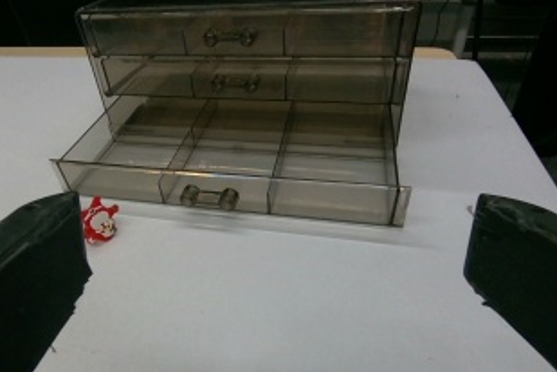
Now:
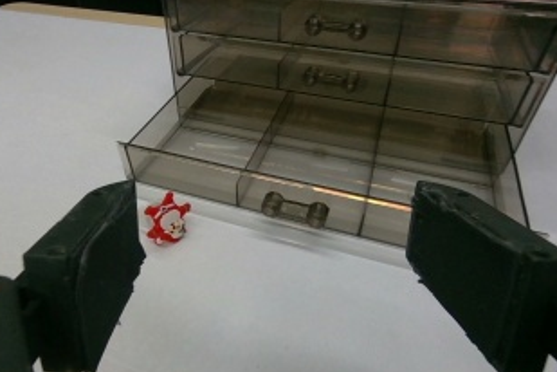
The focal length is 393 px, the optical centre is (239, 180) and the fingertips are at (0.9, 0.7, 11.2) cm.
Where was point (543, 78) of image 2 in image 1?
[404, 61]
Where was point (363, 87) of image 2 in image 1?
[262, 86]
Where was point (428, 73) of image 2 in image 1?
[315, 68]
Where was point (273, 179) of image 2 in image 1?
[189, 174]
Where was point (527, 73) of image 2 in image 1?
[394, 58]
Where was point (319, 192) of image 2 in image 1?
[229, 179]
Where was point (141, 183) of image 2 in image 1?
[81, 195]
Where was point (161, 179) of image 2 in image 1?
[97, 190]
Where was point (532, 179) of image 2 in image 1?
[421, 149]
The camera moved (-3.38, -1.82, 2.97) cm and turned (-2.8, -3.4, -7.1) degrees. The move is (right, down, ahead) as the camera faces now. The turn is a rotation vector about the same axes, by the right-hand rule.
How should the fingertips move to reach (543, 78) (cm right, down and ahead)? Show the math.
Match in image 1: (404, 61)
Lens distortion: small
Without the rotation = (404, 61) rotated by (2.8, 3.4, 7.1) degrees = (450, 60)
Shift in x = 450 - 543 = -93 px
Pixels from centre = 450 - 239 = 211 px
Depth = (focal length * move right - pixels from centre * move ahead) / shift = (393 * (-3.38) - 211 * 2.97) / (-93) = (-1328.34 - 626.67) / (-93) = -1955.01 / (-93) = 21.0 cm
Right of the camera: about 16.4 cm
Down from the camera: about -5.5 cm
From the fingertips = (right, down, depth) - fingertips = (16.4, -5.5, 21.0) - (0.9, 0.7, 11.2) = (15.5, -6.2, 9.8) cm
Would closing now pinch that exact spot? no
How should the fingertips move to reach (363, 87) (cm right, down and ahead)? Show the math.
Match in image 1: (262, 86)
Lens distortion: small
Without the rotation = (262, 86) rotated by (2.8, 3.4, 7.1) degrees = (299, 70)
Shift in x = 299 - 363 = -64 px
Pixels from centre = 299 - 239 = 60 px
Depth = (focal length * move right - pixels from centre * move ahead) / shift = (393 * (-3.38) - 60 * 2.97) / (-64) = (-1328.34 - 178.2) / (-64) = -1506.54 / (-64) = 23.5 cm
Right of the camera = (x - centre x) * depth / focal length = (363 - 239) * 23.5 / 393 = 7.4 cm
Down from the camera = (y - centre y) * depth / focal length = (87 - 180) * 23.5 / 393 = -5.6 cm
From the fingertips = (right, down, depth) - fingertips = (7.4, -5.6, 23.5) - (0.9, 0.7, 11.2) = (6.5, -6.3, 12.3) cm
Would closing now pinch that exact spot? no
